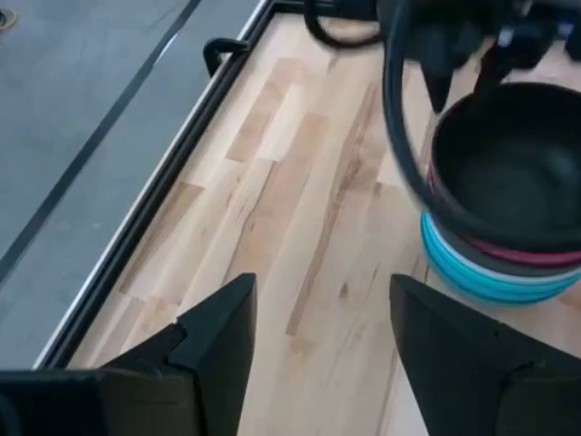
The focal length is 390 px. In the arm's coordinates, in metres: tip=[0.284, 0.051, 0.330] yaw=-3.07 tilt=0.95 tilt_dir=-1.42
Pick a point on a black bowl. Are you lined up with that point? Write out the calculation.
Black bowl: pixel (544, 161)
Where the gripper would land, going straight down: (338, 428)
Offset right in the image ≈ 0.203 m
Offset up in the image ≈ 0.198 m
Image right, in the arm's axes = (cos(yaw), sin(yaw)) = (cos(-3.07), sin(-3.07)) = (-0.997, -0.072)
Image up, in the arm's axes = (-sin(yaw), cos(yaw)) = (0.072, -0.997)
Move = offset right · image right + offset up · image up = 0.203 · (-0.997, -0.072) + 0.198 · (0.072, -0.997) = (-0.188, -0.212) m
New position = tip + move = (0.284, 0.051) + (-0.188, -0.212) = (0.096, -0.161) m
Distance to move = √((-0.188)² + (-0.212)²) = 0.283 m
Lined up (within 0.02 m)? 0.283 ≥ 0.02, so no
